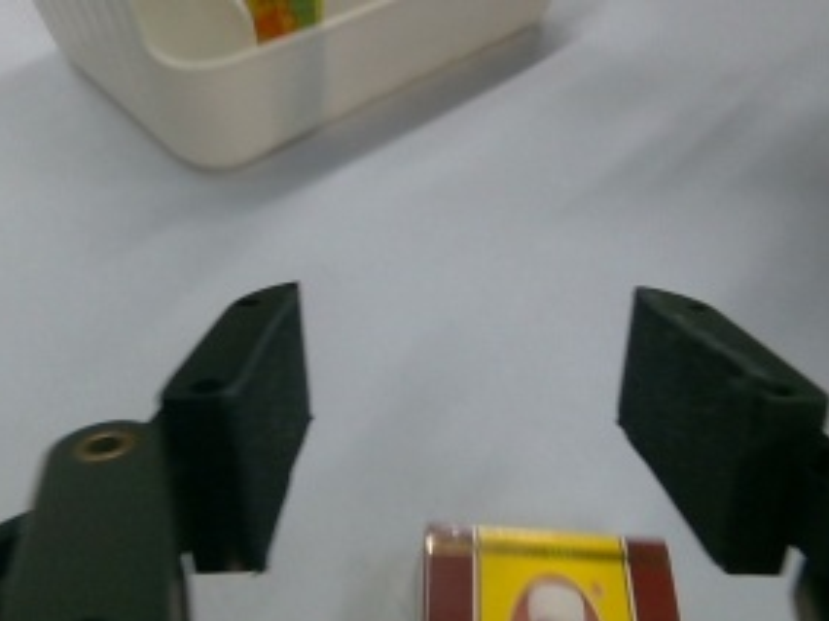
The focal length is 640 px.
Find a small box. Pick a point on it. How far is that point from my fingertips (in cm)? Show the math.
Where the fingertips would meet: pixel (479, 361), depth ≈ 11.2 cm
Small box: pixel (550, 604), depth ≈ 14.2 cm
Ahead = object depth - fingertip depth = 14.2 - 11.2 = 3.0 cm
Right of the fingertips ≈ 1.9 cm
Down from the fingertips ≈ 5.5 cm
Distance = √(ahead² + right² + down²) = √(3.0² + 1.9² + 5.5²) = 6.5 cm
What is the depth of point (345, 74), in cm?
24.8
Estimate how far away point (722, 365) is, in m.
0.080
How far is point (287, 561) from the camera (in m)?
0.166
